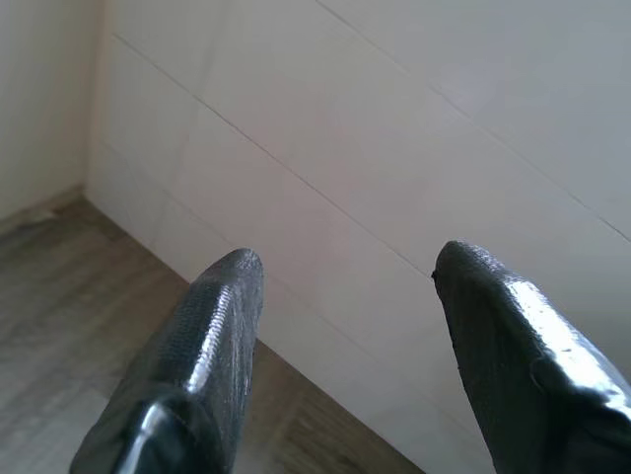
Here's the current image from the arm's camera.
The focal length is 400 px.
Estimate how far from the lens the point at (462,130) is. No need to be exact. -> about 556 mm
At what distance from the camera does the point at (401,361) appear? No need to be exact. -> about 840 mm
Please tell me the depth of the point at (358,424) as seen from the camera. No need to be exact. -> about 984 mm
Estimate the distance between the camera and the point at (567,190). No need to be exact. -> about 536 mm
Which is more close to camera, the point at (423,52) or the point at (238,304)? -> the point at (238,304)
Next, the distance between the point at (423,52) and the point at (462,130). No need to be exact. -> about 118 mm
The point at (219,101) — depth? No need to be exact. -> about 721 mm
